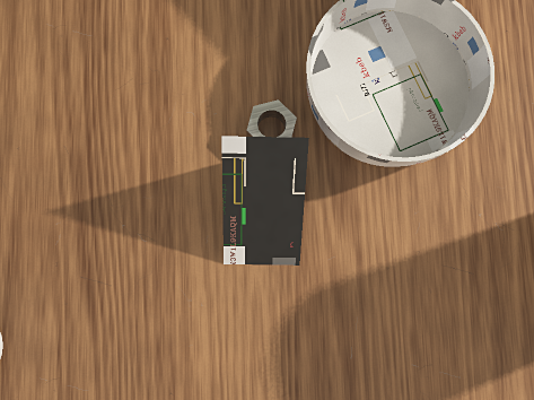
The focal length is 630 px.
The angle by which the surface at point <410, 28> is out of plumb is 90°.
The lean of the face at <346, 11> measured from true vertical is 7°.
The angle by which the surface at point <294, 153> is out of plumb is 47°.
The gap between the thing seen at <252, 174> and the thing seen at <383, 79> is 1.8 cm.
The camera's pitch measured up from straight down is 10°.
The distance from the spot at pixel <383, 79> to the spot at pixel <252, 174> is 10.7 cm.
